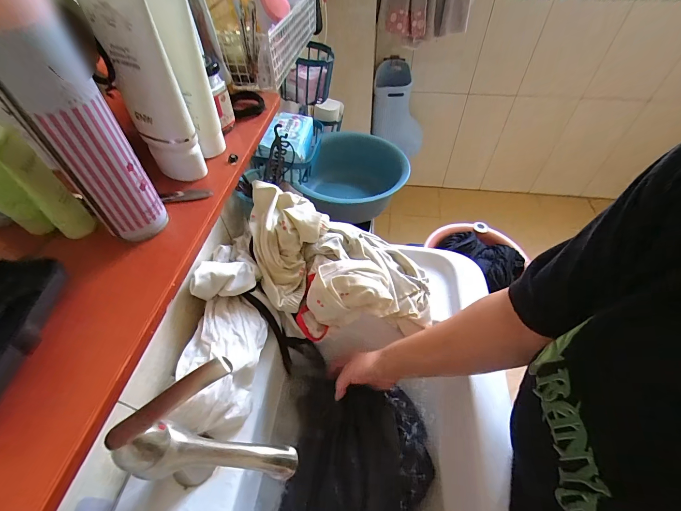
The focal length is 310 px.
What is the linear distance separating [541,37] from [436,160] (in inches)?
27.32

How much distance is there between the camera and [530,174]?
1799mm

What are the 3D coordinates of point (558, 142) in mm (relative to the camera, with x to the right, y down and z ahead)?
(1130, -584, 1620)

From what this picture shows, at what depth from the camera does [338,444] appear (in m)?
0.47

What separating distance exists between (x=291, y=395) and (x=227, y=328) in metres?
0.16

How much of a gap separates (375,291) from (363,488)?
277mm

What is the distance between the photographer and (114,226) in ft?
0.79

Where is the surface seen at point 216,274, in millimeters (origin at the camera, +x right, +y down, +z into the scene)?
(-175, 26, 441)

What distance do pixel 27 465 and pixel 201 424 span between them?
0.24 m

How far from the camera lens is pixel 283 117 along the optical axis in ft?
2.19

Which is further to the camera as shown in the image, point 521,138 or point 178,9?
point 521,138

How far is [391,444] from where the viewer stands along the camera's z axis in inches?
18.45

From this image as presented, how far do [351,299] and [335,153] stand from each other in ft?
1.86

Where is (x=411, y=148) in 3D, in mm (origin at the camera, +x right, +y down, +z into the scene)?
(384, -576, 1685)

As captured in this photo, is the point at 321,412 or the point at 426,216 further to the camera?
the point at 426,216

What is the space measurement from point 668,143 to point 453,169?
0.99 m

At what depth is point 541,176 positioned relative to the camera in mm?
1789

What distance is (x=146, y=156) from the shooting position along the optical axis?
0.990 feet

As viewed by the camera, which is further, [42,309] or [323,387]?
[323,387]

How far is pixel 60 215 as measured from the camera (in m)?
0.24

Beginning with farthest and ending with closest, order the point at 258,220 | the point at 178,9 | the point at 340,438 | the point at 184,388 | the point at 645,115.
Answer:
the point at 645,115 → the point at 258,220 → the point at 340,438 → the point at 184,388 → the point at 178,9

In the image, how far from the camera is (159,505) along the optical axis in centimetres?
36.9

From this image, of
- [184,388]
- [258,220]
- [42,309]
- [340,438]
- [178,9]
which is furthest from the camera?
[258,220]
